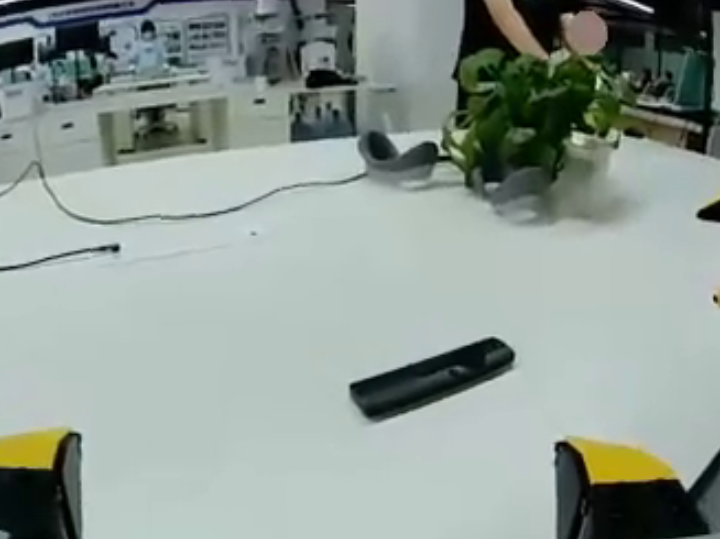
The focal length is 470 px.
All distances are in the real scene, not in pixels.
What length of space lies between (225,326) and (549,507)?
1.105 ft

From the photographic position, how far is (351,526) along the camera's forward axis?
0.852ft

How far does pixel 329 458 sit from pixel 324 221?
0.46 metres

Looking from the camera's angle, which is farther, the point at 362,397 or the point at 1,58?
the point at 1,58

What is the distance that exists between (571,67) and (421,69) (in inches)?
95.55

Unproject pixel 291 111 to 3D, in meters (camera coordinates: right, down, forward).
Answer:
(-0.419, -0.977, 2.743)

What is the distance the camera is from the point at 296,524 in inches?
10.21

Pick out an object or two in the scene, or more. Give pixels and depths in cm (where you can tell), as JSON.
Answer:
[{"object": "grey headset", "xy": [395, 157]}, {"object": "potted green plant", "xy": [531, 130], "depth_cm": 74.8}, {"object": "slim black remote control", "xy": [432, 377], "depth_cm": 37.5}, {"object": "big white table", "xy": [148, 372], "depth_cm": 38.0}, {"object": "black cable", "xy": [139, 218]}]

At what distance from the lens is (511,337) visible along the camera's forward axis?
1.444ft

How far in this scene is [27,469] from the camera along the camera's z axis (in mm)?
75

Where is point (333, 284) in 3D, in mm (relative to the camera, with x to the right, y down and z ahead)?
(-30, 18, 534)

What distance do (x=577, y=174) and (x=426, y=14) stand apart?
260.4cm

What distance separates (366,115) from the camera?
322.1cm

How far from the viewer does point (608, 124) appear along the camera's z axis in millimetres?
792

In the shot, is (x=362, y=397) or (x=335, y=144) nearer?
(x=362, y=397)

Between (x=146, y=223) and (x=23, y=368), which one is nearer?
(x=23, y=368)

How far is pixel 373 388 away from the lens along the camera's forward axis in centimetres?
36.3

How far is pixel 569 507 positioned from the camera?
0.288 feet
